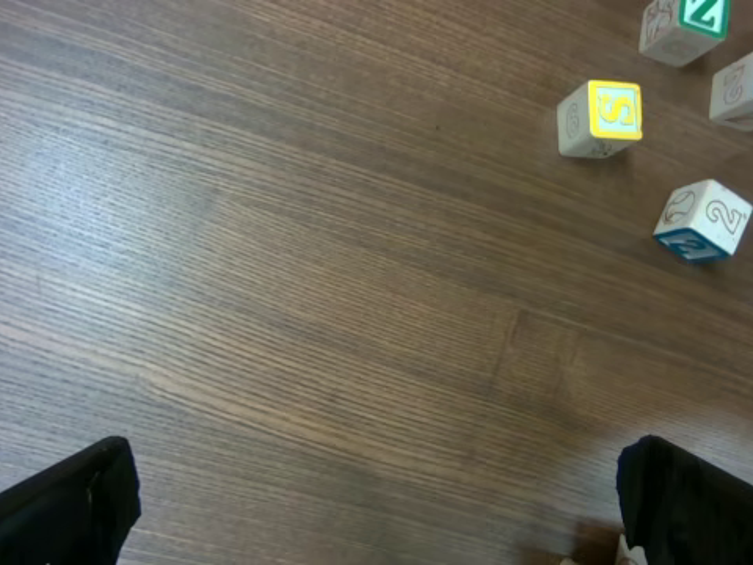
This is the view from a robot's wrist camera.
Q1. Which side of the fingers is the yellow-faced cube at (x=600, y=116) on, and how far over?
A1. Right by 10.5 cm.

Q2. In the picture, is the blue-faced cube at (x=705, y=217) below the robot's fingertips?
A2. No.

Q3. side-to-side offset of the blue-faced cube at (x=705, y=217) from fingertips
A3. Right by 16.3 cm.

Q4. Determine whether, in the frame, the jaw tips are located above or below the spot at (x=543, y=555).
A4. Above.

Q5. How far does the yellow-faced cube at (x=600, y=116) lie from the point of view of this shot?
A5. Approximately 25.2 cm.

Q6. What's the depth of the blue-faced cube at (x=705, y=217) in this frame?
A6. Approximately 26.0 cm.

